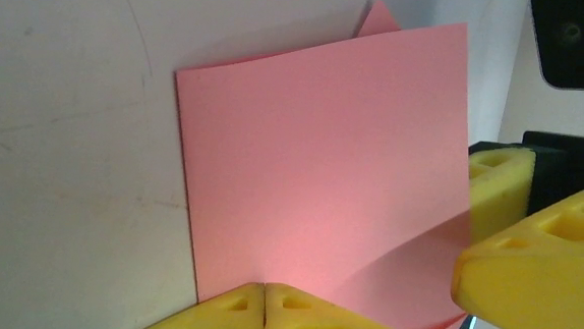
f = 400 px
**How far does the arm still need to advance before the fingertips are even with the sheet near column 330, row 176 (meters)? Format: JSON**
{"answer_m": 0.016}

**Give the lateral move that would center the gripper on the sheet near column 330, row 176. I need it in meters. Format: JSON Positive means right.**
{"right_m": 0.016}

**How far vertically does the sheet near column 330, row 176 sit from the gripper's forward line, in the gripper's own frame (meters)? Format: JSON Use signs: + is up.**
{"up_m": 0.025}

